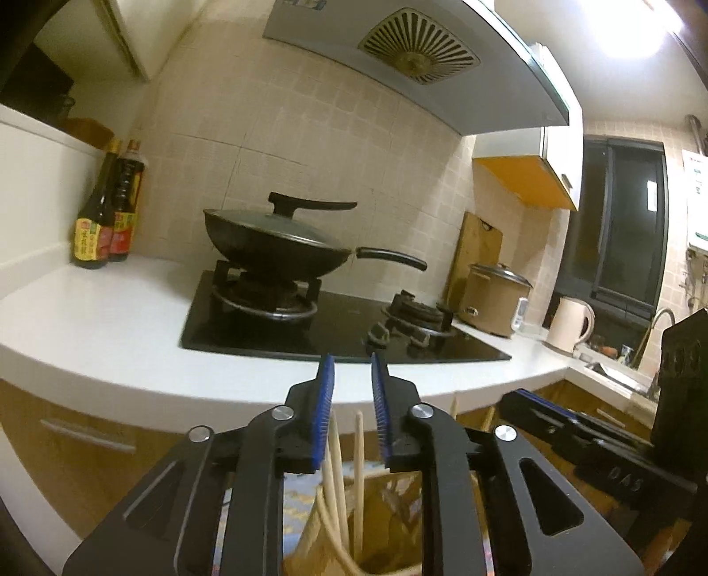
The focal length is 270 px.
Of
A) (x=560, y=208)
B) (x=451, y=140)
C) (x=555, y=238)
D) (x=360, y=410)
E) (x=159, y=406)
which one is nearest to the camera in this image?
(x=159, y=406)

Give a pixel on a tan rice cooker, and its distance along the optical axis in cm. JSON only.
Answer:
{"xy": [496, 299], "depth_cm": 87.5}

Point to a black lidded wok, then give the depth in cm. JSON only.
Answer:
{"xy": [275, 242], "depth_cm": 39.8}

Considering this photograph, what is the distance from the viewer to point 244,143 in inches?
25.53

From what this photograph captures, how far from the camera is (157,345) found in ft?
0.82

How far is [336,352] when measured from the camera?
1.293ft

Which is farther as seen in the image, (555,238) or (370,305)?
(555,238)

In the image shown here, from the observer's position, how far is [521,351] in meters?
0.75

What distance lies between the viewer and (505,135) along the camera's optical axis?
0.87 meters

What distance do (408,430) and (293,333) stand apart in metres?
0.36

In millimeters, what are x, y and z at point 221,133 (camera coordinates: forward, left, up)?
(607, 378, 459)

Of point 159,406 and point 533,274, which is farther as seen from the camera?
point 533,274

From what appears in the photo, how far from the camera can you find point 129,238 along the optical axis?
492 mm

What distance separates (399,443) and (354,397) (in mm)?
239

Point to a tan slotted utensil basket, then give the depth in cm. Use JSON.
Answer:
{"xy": [398, 492], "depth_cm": 14.7}

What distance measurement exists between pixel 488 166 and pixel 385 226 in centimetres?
62.2

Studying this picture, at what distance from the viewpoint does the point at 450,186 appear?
1011mm

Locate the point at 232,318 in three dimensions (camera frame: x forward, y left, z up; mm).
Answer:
(393, 190, -37)

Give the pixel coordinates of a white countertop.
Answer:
[102,319]

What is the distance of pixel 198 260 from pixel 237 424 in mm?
612

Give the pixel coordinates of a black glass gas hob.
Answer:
[336,328]

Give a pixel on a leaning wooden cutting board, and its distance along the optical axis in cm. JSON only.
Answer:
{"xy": [480, 248], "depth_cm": 114.8}

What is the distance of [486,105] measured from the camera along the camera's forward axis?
685 millimetres
